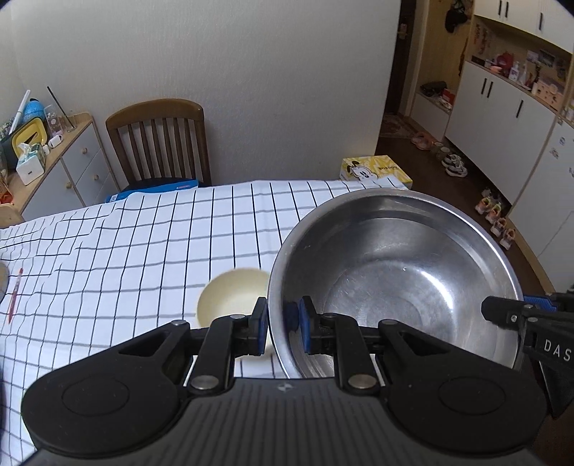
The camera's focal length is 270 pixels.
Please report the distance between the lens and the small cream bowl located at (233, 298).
Maybe 34.3 cm.
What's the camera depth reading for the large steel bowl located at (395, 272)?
20.3 cm.
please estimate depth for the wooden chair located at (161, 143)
That's 100.4 cm.
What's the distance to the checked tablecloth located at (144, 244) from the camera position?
Looks like 42.6 cm.
